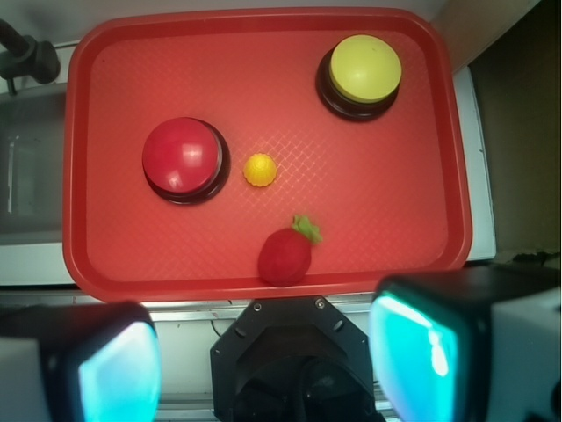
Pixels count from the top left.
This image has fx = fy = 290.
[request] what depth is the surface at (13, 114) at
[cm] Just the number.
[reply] 31.3
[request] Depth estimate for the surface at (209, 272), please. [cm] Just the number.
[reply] 29.2
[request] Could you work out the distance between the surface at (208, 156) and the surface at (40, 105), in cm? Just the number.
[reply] 22.3
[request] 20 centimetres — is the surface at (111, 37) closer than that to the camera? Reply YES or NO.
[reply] NO
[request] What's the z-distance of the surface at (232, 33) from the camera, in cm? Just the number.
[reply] 31.2
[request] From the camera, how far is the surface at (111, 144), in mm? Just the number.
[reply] 299
